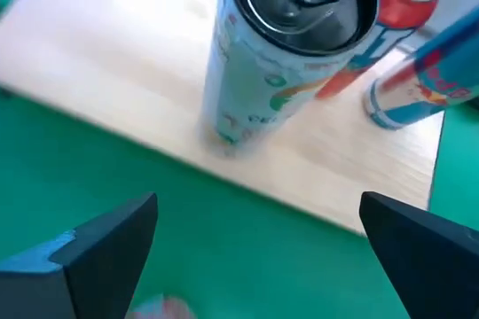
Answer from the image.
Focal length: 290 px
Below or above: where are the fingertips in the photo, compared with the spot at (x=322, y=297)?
above
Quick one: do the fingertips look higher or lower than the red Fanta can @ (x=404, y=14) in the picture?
lower
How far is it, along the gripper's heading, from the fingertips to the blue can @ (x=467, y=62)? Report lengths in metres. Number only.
0.094
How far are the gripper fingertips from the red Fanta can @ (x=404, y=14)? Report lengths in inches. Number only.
5.5
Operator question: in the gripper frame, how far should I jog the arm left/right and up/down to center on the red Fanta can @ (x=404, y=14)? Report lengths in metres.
right: 0.082 and up: 0.076
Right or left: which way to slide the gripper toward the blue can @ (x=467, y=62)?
right
